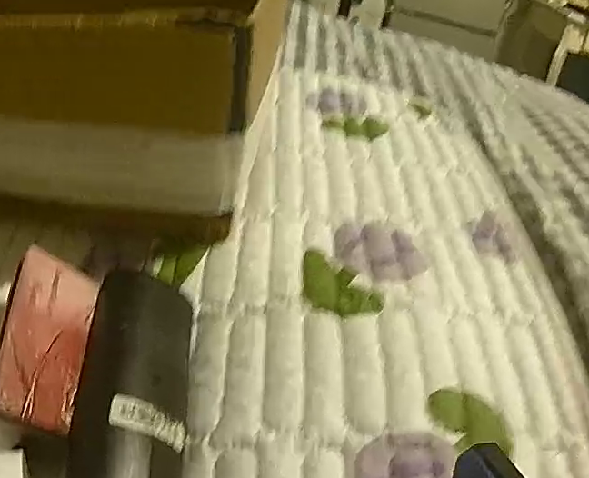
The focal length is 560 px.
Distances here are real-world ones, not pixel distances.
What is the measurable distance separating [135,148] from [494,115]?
305 millimetres

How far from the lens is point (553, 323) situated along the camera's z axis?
23.4 centimetres

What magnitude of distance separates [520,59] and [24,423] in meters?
2.269

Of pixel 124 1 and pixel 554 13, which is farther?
pixel 554 13

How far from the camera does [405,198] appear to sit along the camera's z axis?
11.97 inches

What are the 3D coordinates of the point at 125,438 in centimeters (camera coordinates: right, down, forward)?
(-5.0, 6.0, 15.7)

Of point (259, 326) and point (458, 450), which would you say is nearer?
point (458, 450)

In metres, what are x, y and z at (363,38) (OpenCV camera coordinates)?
(0.071, -0.196, 0.525)

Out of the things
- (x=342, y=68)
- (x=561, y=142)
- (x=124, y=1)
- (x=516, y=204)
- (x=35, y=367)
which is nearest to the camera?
(x=35, y=367)

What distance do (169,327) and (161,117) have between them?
80mm

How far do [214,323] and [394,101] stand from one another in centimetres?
25.5

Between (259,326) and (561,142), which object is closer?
(259,326)

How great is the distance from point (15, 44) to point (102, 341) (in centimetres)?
11.7

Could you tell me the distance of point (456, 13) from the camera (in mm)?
1771

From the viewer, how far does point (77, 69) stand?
0.192m

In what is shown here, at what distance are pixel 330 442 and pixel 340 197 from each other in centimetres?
14.6

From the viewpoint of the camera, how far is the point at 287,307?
231mm

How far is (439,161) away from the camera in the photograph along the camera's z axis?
0.343 metres

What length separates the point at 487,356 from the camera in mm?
215

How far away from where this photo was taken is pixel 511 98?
0.490 meters

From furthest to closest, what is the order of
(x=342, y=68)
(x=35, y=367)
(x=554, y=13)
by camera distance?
(x=554, y=13), (x=342, y=68), (x=35, y=367)

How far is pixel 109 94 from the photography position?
20.0 centimetres

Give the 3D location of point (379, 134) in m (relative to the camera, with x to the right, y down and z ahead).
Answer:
(0.056, -0.068, 0.360)
